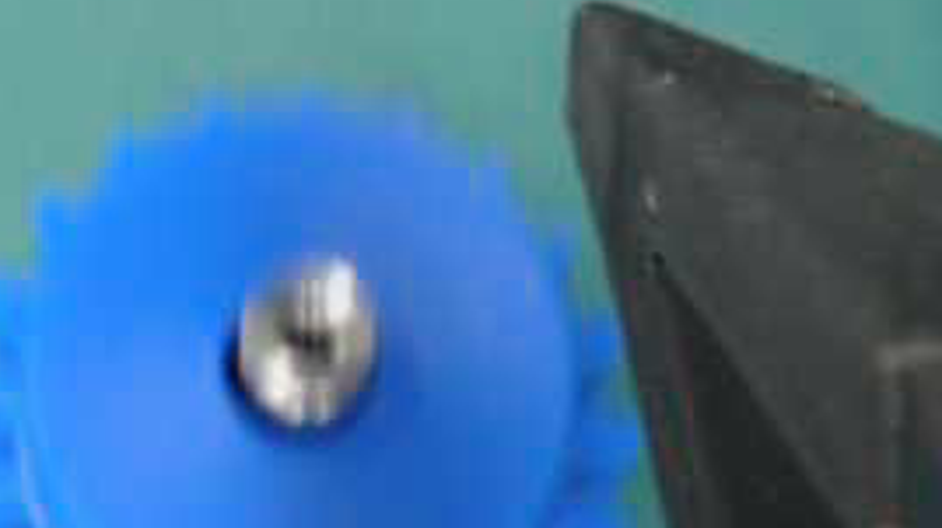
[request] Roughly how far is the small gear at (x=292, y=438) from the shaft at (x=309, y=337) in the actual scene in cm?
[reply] Approx. 0.9 cm.
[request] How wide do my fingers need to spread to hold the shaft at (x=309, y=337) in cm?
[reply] Approx. 1.2 cm.
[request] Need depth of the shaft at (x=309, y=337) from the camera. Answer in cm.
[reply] Approx. 19.6 cm.
